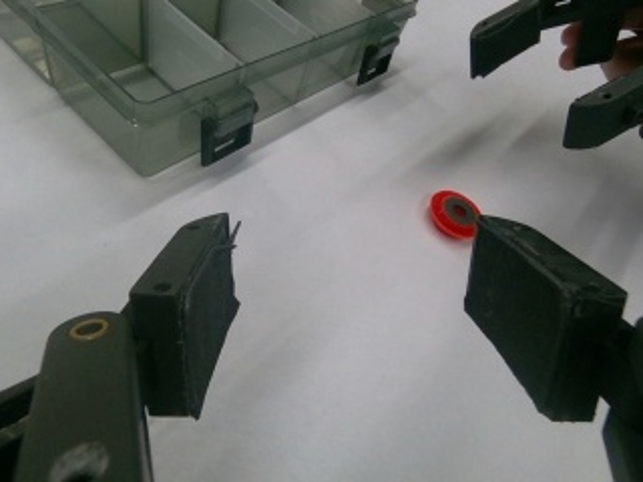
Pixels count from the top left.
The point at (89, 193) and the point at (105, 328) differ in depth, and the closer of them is the point at (105, 328).
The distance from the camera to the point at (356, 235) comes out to 0.198 metres.
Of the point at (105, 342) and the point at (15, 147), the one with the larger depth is the point at (15, 147).
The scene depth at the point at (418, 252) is 0.204 metres.
